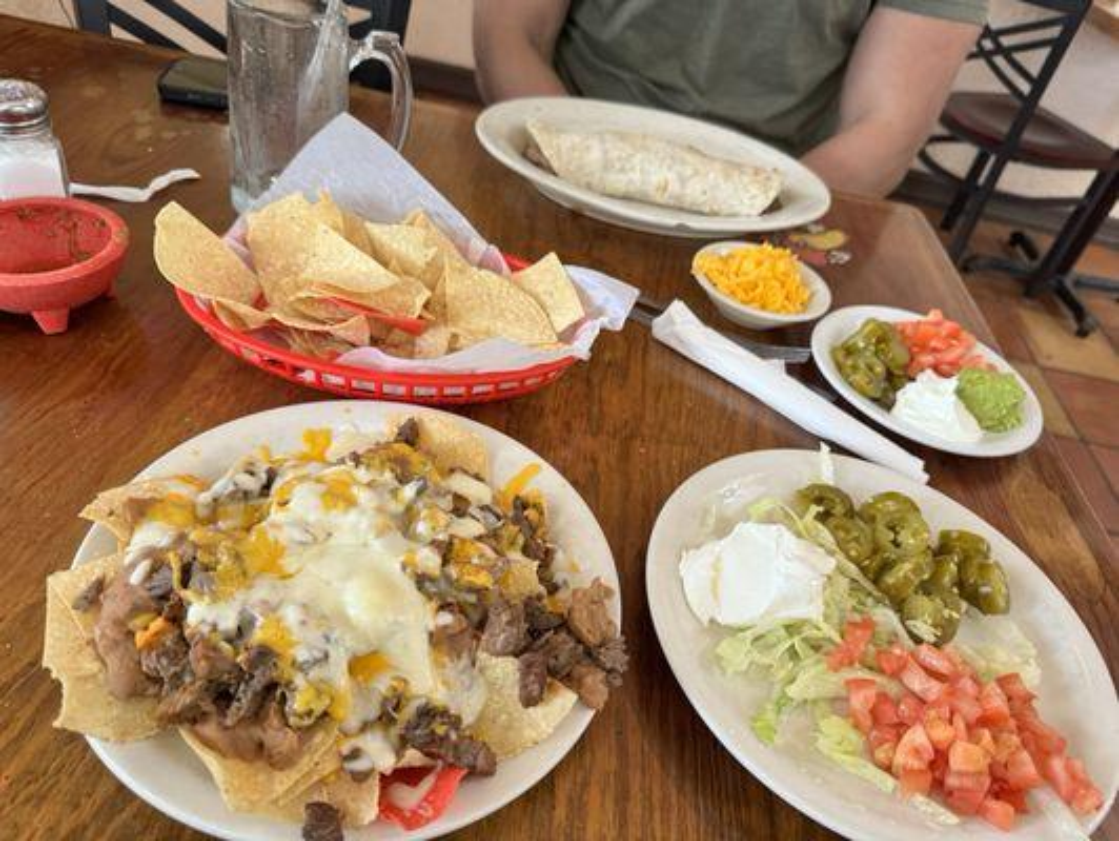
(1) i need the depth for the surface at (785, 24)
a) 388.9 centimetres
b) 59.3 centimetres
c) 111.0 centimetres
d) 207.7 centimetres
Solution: c)
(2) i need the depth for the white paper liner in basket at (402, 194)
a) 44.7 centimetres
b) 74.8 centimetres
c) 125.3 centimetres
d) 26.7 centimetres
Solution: b)
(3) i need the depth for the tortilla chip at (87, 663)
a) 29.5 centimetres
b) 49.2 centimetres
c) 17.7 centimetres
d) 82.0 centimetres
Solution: b)
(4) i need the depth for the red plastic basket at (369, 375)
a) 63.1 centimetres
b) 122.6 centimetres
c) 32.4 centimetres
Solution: a)
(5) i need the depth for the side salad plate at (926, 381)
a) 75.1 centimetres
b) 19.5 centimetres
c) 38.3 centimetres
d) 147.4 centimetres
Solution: a)
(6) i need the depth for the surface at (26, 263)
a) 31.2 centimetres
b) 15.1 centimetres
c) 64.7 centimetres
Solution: c)
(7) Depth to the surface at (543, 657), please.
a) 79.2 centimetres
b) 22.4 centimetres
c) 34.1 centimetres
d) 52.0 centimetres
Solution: d)
